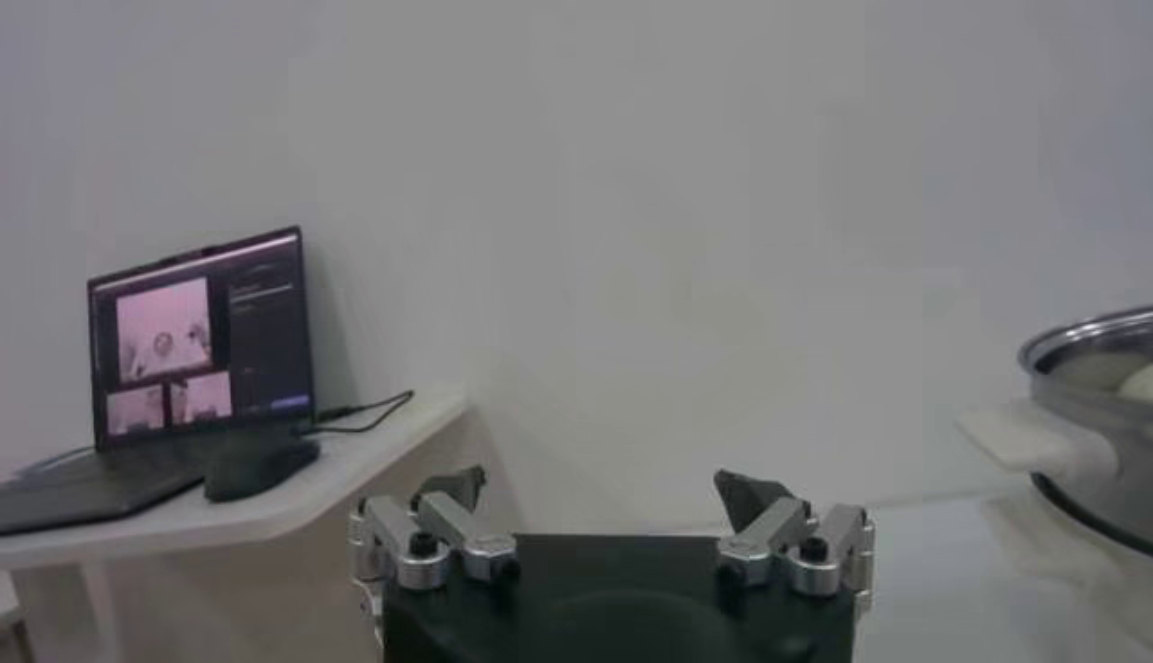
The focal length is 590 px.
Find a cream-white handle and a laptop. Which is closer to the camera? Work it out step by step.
Cream-white handle: at (1034, 442), depth ≈ 29.8 cm
Laptop: at (199, 317), depth ≈ 80.3 cm
Comparison: 29.8 < 80.3
Closer: cream-white handle
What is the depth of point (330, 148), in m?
0.771
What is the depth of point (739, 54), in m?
0.642
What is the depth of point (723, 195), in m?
0.664
